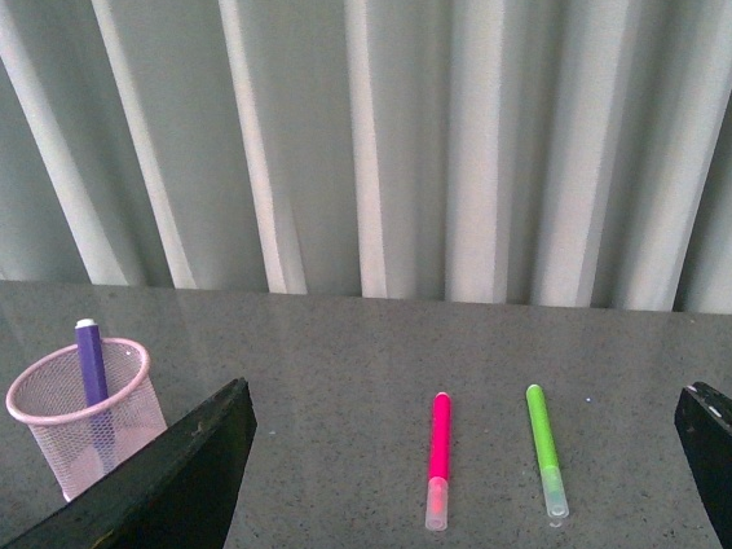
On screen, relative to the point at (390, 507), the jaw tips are higher.
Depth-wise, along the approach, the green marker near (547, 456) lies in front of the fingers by 8.4 inches.
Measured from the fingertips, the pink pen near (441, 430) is 14.2 inches away.
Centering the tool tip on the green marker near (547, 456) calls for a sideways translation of 3.9 inches right.
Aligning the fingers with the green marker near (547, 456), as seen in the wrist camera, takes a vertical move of 10.3 inches down.
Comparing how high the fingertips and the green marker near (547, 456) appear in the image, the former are higher.
